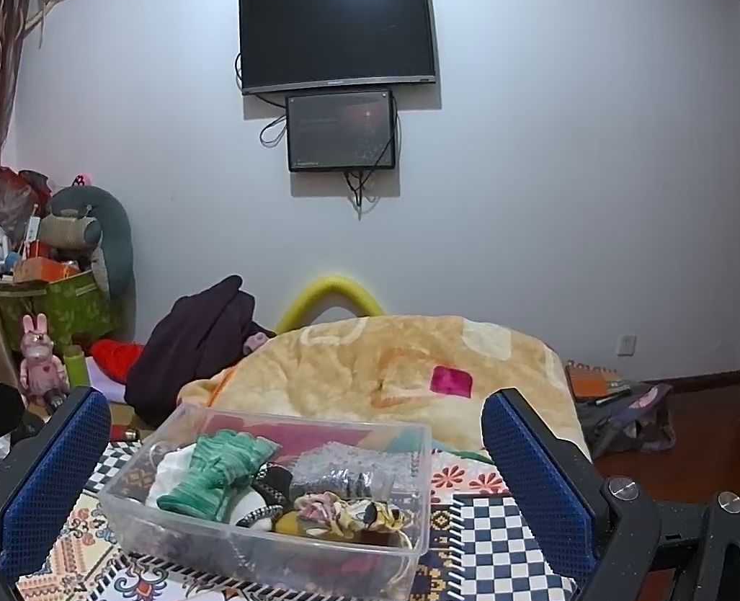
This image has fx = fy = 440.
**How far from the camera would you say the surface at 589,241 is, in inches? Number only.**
64.1

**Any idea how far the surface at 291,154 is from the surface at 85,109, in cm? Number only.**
107.9

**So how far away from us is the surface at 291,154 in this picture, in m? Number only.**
1.559

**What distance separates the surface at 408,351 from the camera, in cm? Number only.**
93.8

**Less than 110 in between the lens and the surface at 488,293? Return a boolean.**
True

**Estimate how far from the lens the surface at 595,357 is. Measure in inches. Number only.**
69.4

